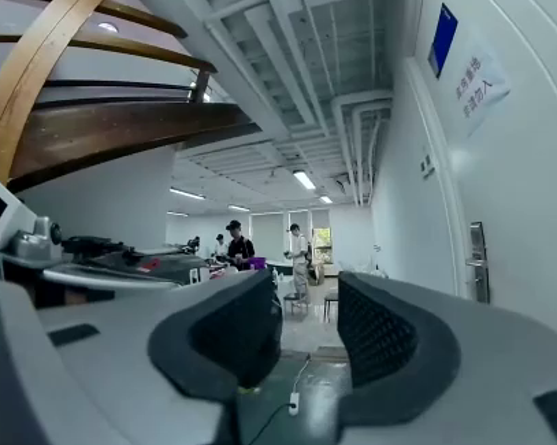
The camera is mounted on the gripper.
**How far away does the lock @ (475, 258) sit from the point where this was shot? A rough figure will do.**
53 cm

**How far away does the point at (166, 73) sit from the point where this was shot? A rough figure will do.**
224 cm

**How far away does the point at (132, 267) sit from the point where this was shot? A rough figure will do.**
94 cm

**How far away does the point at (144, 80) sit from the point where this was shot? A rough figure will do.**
196 cm

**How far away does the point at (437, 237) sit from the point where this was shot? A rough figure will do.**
91 cm

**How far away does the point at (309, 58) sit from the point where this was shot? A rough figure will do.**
130 cm

